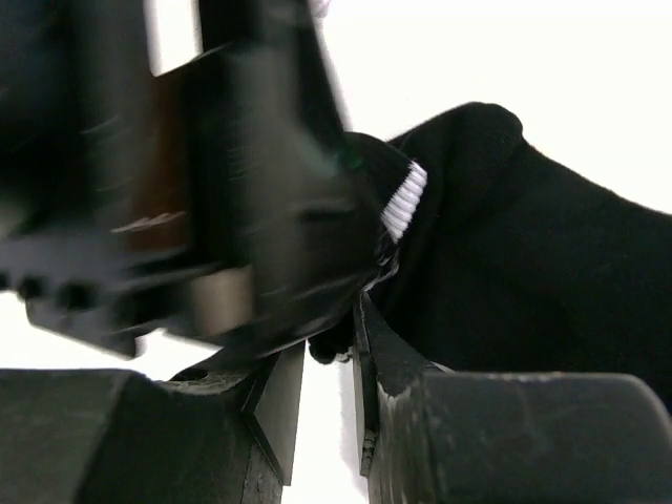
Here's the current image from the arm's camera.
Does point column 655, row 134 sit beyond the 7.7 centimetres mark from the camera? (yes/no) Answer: yes
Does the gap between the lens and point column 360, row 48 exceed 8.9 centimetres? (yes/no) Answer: yes
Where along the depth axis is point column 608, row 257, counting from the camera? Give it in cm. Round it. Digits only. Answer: 13
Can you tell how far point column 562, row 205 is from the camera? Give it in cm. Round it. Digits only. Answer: 14
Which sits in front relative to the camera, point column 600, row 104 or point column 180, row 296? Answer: point column 180, row 296
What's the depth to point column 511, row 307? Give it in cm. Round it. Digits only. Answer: 14
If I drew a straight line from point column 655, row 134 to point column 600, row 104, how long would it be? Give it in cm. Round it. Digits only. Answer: 2
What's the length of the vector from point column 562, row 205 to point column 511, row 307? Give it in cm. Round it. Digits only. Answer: 4
